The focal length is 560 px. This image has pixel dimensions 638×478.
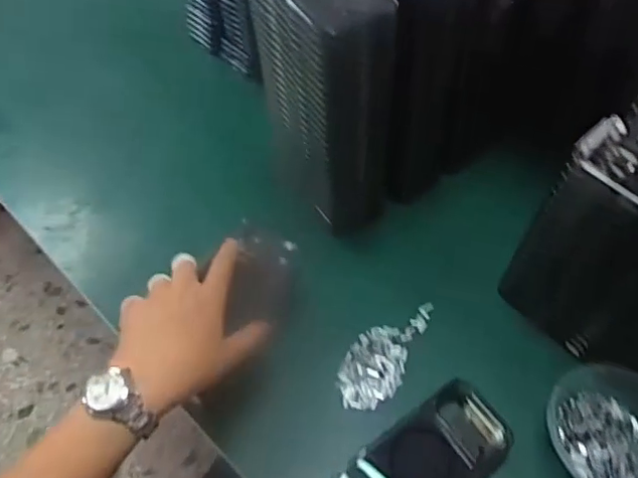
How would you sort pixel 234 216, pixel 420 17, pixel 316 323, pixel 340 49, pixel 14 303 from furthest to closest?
pixel 234 216, pixel 14 303, pixel 316 323, pixel 420 17, pixel 340 49

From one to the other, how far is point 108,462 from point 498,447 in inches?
12.17

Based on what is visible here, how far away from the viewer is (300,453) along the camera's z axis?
1.940 ft

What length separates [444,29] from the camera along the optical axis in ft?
1.66

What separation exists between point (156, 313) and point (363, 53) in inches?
10.33

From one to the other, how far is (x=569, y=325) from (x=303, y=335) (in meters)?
0.28

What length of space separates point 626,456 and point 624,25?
455 mm

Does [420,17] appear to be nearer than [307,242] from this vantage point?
Yes

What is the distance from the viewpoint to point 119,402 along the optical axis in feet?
1.26

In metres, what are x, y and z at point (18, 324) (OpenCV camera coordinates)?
(-0.754, 0.212, 1.501)

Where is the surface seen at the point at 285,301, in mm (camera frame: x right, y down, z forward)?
(-36, 69, 638)

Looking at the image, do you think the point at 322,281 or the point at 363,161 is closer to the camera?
the point at 363,161

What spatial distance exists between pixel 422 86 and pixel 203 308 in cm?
29.7

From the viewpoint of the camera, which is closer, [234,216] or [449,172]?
[449,172]

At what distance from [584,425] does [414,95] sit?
349mm

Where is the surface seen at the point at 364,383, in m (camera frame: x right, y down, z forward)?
(0.046, 0.138, 0.546)

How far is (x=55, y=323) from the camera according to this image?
4.853 ft

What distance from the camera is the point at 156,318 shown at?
44.0cm

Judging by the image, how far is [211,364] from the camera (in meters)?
0.44

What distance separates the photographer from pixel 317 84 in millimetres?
484

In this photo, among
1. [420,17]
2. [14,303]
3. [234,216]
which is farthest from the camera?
[234,216]

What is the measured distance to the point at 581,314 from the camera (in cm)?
52.2

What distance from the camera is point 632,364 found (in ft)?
1.61
